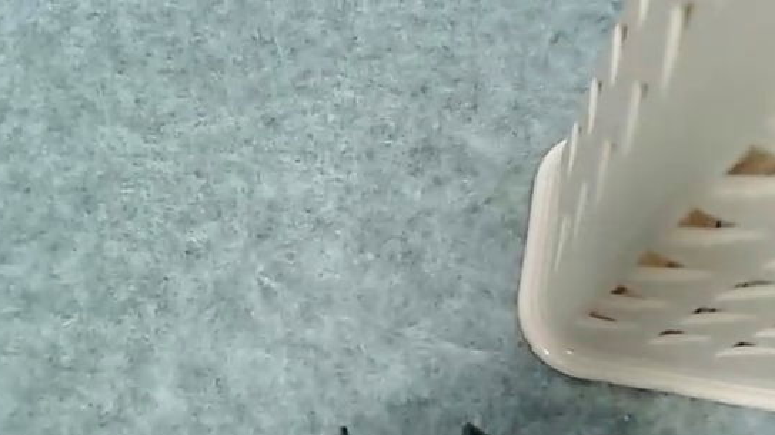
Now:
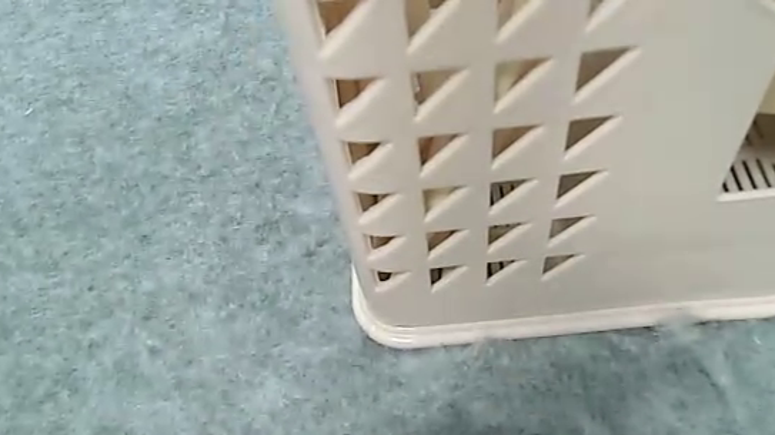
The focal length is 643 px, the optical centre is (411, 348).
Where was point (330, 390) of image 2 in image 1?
[463, 396]
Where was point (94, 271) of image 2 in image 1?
[207, 151]
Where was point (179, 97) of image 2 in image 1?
out of view
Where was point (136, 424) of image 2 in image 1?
[231, 373]
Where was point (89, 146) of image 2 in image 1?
out of view
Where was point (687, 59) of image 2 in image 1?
out of view
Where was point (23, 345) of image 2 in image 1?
[104, 227]
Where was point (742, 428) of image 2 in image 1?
out of view
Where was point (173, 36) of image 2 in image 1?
out of view
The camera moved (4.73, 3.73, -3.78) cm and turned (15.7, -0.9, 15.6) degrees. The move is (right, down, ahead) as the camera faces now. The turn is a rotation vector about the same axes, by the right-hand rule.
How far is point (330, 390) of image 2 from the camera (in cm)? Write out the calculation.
Match in image 1: (463, 396)
Lens distortion: small
With the camera's turn undone = (463, 396) rotated by (-15.7, 0.9, -15.6) degrees = (513, 561)
Parallax in x = 513 - 330 = 183 px
Pixels from centre = 513 - 411 = 102 px
Depth = (focal length * move right - pixels from centre * move ahead) / parallax = (643 * 4.73 - 102 * (-3.78)) / 183 = (3041.39 - (-385.56)) / 183 = 3426.95 / 183 = 18.7 cm
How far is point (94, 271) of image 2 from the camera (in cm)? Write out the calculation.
Match in image 1: (207, 151)
Lens distortion: small
With the camera's turn undone = (207, 151) rotated by (-15.7, 0.9, -15.6) degrees = (204, 389)
Parallax in y = 389 - 271 = 118 px
Pixels from centre = 389 - 348 = 41 px
Depth = (focal length * move down - pixels from centre * move ahead) / parallax = (643 * 3.73 - 41 * (-3.78)) / 118 = (2398.39 - (-154.98)) / 118 = 2553.37 / 118 = 21.6 cm
